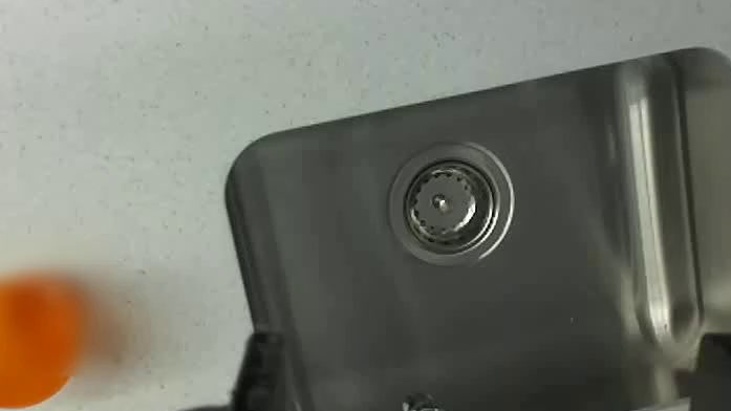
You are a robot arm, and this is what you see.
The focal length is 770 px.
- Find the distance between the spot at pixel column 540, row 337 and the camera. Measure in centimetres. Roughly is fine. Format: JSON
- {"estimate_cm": 74}
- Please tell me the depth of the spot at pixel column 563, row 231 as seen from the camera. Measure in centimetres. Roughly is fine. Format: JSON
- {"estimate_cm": 73}
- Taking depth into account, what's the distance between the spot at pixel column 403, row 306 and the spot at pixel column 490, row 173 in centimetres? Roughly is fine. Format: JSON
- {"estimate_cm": 15}
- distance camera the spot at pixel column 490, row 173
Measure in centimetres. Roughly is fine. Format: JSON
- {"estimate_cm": 72}
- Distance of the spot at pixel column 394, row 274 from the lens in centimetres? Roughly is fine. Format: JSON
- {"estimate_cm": 72}
